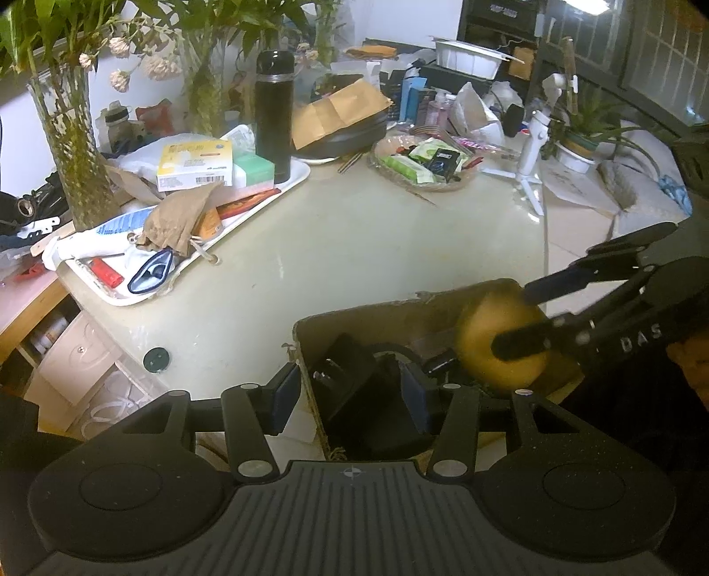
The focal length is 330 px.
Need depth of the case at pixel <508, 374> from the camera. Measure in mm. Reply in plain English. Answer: The case at pixel <508, 374> sits about 198 millimeters away.
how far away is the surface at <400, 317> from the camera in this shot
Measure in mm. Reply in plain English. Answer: It's roughly 303 millimeters from the lens.
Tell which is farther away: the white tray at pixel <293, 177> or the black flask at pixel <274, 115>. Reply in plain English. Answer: Probably the white tray.
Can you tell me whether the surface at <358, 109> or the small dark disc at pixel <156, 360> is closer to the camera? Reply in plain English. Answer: I'd say the small dark disc at pixel <156, 360>.
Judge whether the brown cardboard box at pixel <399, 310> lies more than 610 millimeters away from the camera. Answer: no
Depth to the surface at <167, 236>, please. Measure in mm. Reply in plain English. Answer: Roughly 345 millimeters from the viewpoint.
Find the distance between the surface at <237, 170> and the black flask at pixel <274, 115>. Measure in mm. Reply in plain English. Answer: My estimate is 113 millimeters.
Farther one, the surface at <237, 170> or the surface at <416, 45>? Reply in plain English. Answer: The surface at <416, 45> is more distant.
